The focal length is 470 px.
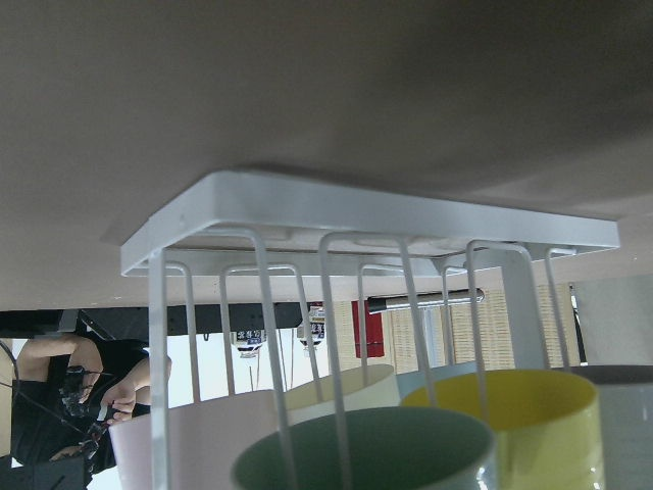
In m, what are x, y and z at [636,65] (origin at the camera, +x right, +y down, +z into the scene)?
(0.058, -0.034, 0.089)

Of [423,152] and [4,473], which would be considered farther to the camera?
[4,473]

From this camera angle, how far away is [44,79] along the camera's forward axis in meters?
0.08

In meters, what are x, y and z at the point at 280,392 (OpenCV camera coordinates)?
(-0.015, 0.047, 0.156)

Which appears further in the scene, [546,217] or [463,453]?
[546,217]

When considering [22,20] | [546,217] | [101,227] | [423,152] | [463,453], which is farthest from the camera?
[546,217]

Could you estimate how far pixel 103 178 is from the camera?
0.13 m

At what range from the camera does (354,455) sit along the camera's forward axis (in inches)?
6.73

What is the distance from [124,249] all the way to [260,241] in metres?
0.10

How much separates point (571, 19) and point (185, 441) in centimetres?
19.0

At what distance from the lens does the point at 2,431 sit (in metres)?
1.07

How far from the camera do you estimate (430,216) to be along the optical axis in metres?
0.17

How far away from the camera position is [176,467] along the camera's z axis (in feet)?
0.62

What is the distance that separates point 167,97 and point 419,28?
4.8 centimetres

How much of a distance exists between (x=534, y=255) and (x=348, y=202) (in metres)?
0.19

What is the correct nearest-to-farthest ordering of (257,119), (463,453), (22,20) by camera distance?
(22,20) → (257,119) → (463,453)

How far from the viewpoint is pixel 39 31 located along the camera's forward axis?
0.223 ft

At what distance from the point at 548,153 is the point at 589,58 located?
55mm

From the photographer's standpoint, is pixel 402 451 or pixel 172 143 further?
pixel 402 451

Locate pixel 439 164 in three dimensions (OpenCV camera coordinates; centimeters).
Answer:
(3.3, -2.5, 14.1)

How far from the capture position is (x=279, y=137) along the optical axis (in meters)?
0.11

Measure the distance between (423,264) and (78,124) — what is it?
284mm

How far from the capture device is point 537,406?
0.21 metres
